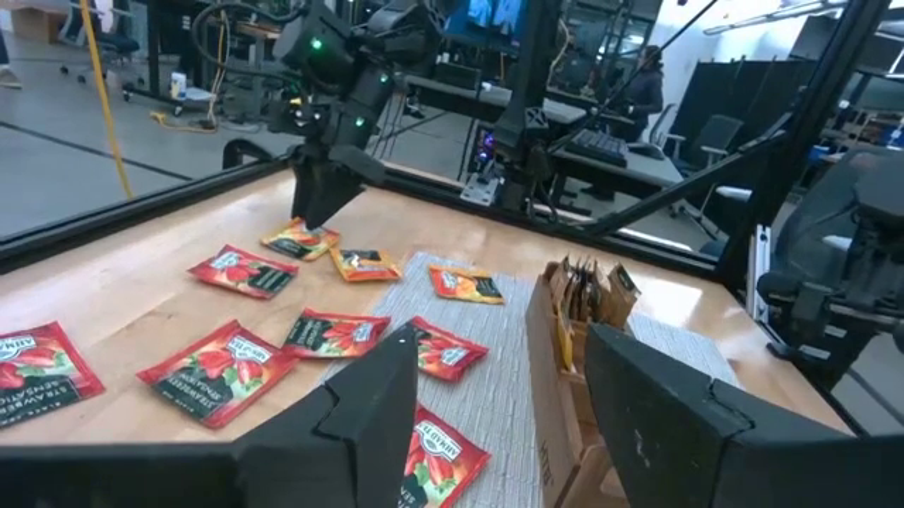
For this image, determine the depth of the red strawberry sachet at x=48, y=380. Answer in a sentence. -> It's 25.8 centimetres away.
Compute the left/right, up/down and forward/back components of the move to the red tea sachet at x=221, y=373, in the hand frame. Answer in a sentence. -> I'd say 16.0 centimetres left, 11.2 centimetres down and 15.0 centimetres forward.
Using the camera on the wrist, should the hand be nudged up or down to point right at the red strawberry sachet at x=48, y=380? Tell me briefly. -> Down, in its own frame.
